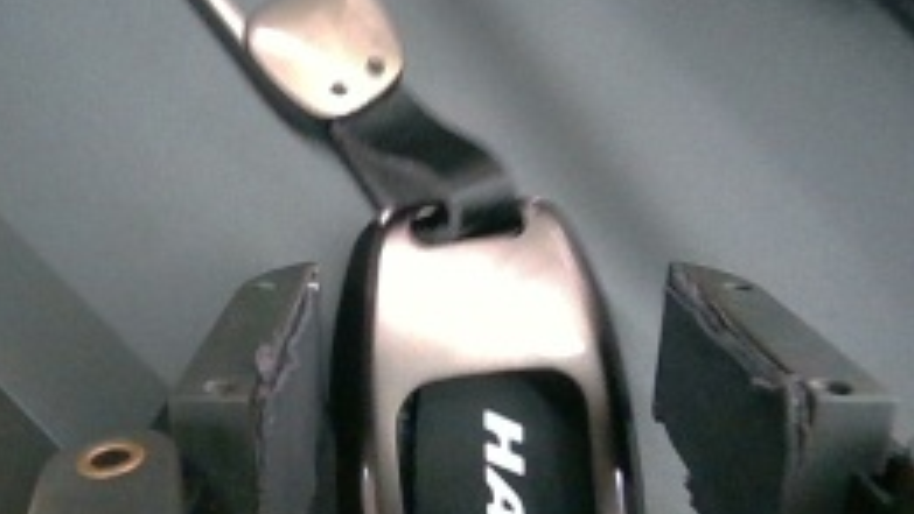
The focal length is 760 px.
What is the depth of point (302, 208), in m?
0.10
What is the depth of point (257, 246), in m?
0.11
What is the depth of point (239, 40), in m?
0.12
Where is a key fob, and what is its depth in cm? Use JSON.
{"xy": [481, 400], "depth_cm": 8.9}
